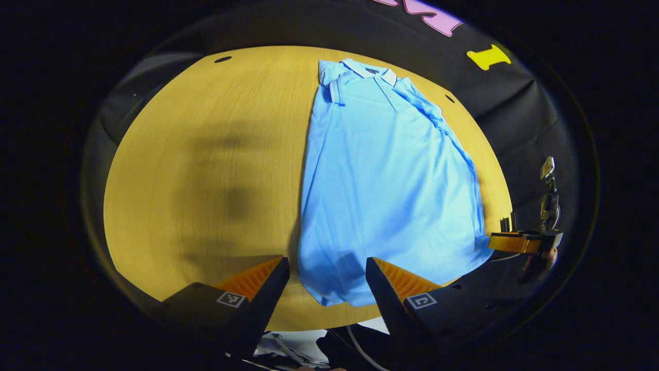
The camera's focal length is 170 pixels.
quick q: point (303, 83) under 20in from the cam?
yes
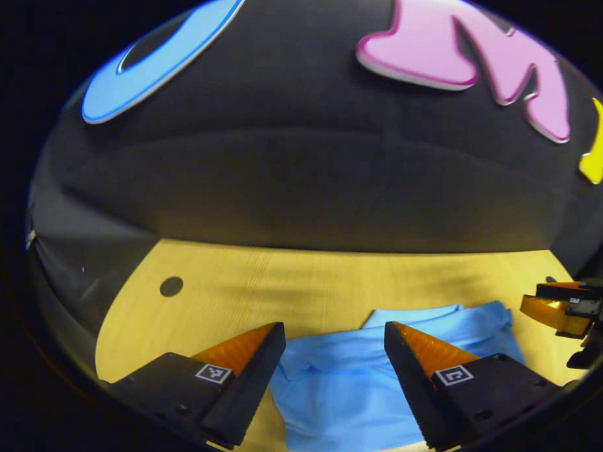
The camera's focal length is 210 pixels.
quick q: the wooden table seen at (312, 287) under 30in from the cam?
yes
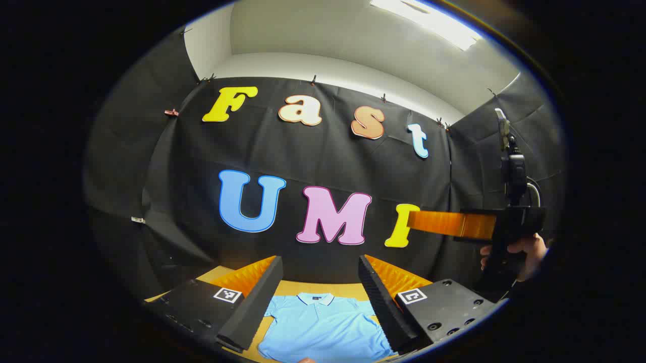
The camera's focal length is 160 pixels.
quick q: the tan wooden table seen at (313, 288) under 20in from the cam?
no
